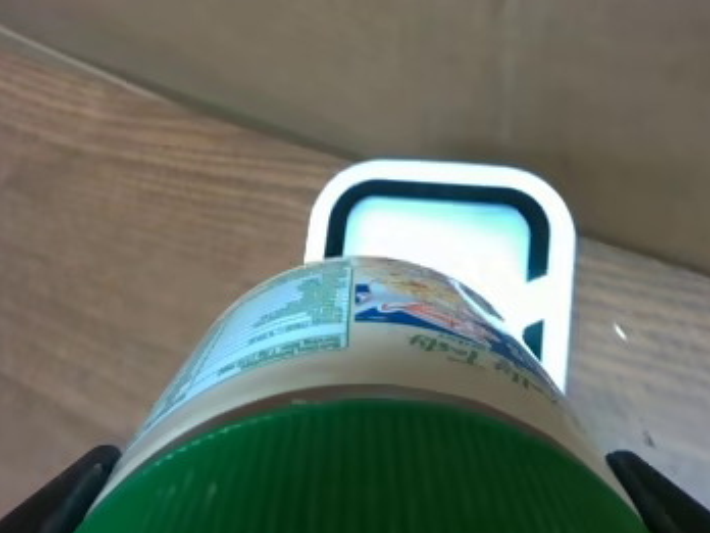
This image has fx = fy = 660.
> Which is further into the scene, pixel (66, 158) or pixel (555, 156)?
Farther: pixel (66, 158)
> which one closer to camera, pixel (676, 337) or pixel (374, 423)?
Pixel (374, 423), it seems.
> Need depth of pixel (382, 56) from the camera.
Estimated at 269 millimetres.
> I'd like the distance from the camera to pixel (590, 331).
That's 277 millimetres.
> the depth at pixel (133, 47)?
Approximately 388 millimetres.
